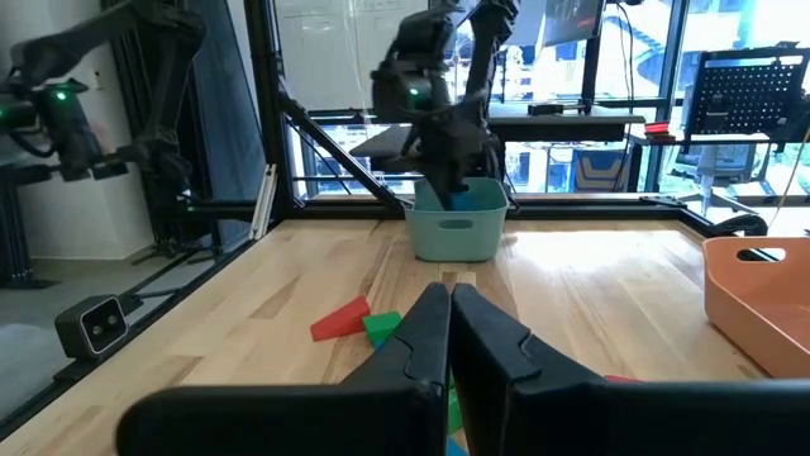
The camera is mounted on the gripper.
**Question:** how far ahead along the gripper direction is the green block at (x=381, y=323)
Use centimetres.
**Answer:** approximately 25.4 cm

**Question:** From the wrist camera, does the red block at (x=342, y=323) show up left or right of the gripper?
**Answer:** left

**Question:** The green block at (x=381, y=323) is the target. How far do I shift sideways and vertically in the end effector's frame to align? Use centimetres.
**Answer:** left: 4.2 cm and down: 17.5 cm

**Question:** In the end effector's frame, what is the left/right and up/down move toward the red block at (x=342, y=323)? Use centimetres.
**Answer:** left: 8.4 cm and down: 18.5 cm

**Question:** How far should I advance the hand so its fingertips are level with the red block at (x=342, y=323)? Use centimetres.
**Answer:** approximately 26.9 cm

